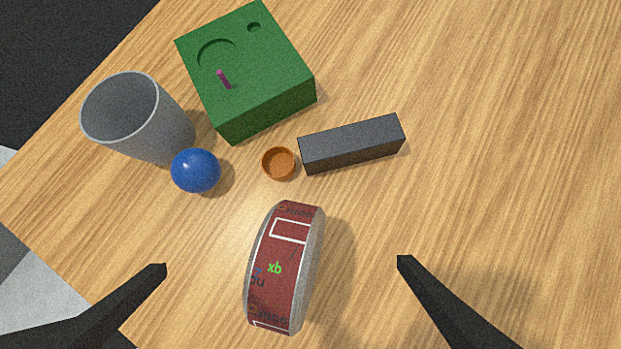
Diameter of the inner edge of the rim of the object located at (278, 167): 0.03m
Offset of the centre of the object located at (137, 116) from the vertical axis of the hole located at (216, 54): 0.10m
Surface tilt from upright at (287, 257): 83 deg
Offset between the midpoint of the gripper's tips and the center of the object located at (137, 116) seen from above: 0.20m
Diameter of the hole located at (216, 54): 0.04m
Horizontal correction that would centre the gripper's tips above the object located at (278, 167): 0.09m
